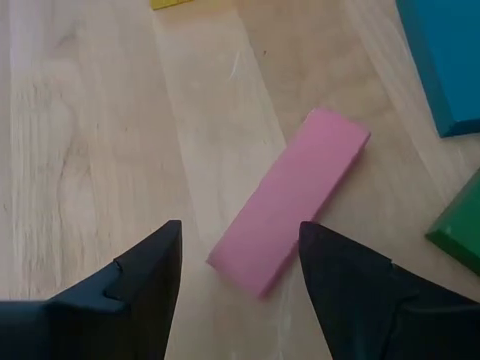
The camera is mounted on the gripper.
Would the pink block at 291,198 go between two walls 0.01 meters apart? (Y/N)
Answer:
N
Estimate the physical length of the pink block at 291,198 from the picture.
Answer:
about 7.5 centimeters
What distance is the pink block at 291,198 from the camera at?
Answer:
about 12.0 centimeters
